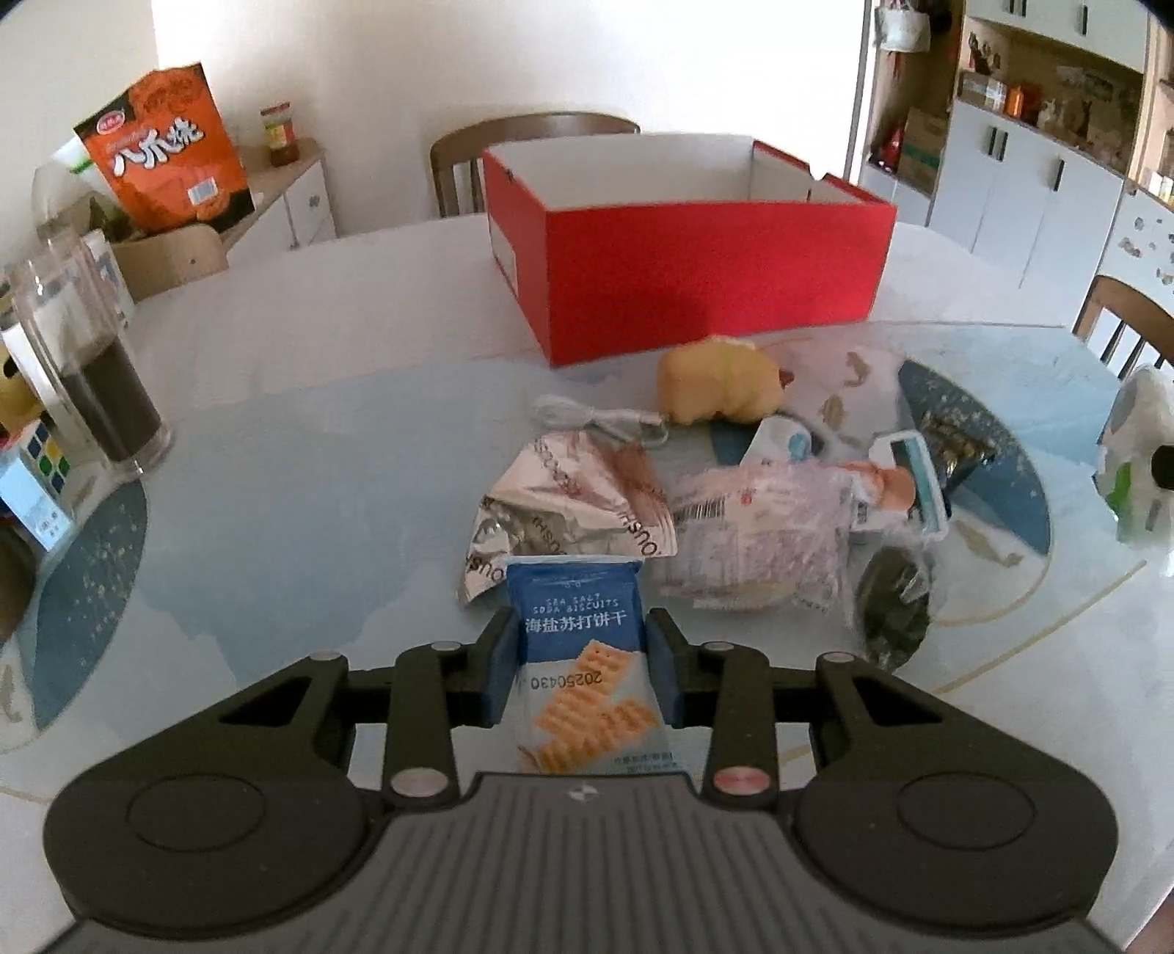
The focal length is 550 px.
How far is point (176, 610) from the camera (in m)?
0.23
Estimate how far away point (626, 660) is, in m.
0.14
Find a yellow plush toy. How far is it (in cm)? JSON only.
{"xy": [706, 379], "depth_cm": 28.3}
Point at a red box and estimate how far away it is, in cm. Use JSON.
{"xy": [625, 243], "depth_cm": 30.1}
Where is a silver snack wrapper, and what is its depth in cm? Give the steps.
Location: (572, 492)
Edges: (474, 526), (658, 483)
Apparent size = √((658 - 474)² + (526 - 483)²) = 189 px
True size ≈ 8.0 cm
Depth = focal length × true size / apparent size = 550 × 8.0 / 189 = 23.3 cm
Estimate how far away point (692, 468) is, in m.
0.29
